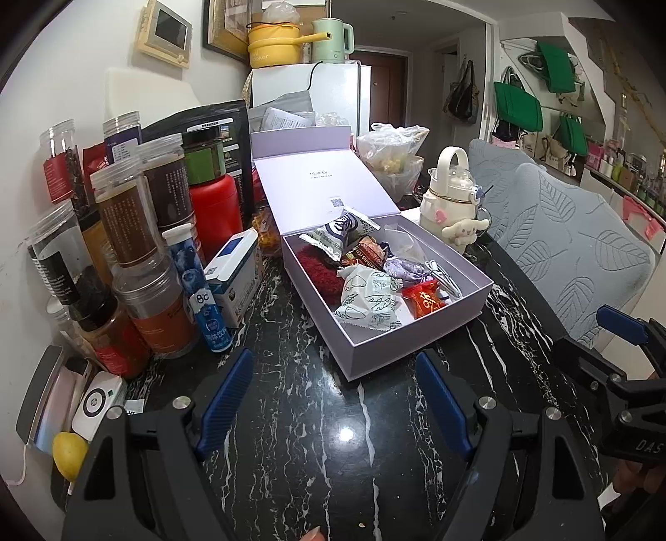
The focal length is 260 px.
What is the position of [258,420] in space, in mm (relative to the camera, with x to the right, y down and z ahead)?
(-71, 136, 217)

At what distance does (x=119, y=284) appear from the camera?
20.2 centimetres

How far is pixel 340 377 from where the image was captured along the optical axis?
26.0cm

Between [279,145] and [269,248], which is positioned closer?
[269,248]

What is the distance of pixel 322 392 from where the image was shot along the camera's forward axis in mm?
245

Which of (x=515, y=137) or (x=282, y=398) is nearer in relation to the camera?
(x=282, y=398)

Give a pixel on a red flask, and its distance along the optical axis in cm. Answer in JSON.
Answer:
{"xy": [217, 212], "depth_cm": 32.2}

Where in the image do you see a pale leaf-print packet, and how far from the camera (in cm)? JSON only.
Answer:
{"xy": [369, 300], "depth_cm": 28.1}

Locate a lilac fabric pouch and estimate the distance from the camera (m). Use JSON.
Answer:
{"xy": [402, 266], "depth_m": 0.353}

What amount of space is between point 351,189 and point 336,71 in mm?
792

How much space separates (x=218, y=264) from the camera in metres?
0.284

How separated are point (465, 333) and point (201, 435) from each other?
32.7 cm

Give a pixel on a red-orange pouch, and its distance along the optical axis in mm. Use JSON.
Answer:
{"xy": [425, 298], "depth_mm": 313}

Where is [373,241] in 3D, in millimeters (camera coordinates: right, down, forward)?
(64, -61, 386)

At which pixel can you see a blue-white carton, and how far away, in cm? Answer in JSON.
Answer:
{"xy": [233, 279], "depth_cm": 29.1}

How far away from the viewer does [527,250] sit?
18.86 inches

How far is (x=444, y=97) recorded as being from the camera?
7.102 feet

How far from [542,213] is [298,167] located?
0.575m

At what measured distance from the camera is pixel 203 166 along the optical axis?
283 millimetres

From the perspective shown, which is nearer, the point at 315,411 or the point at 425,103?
the point at 315,411

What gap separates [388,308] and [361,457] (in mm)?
160

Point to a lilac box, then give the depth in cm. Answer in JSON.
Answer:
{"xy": [421, 333], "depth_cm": 26.4}

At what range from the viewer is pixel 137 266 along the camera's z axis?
0.206 m
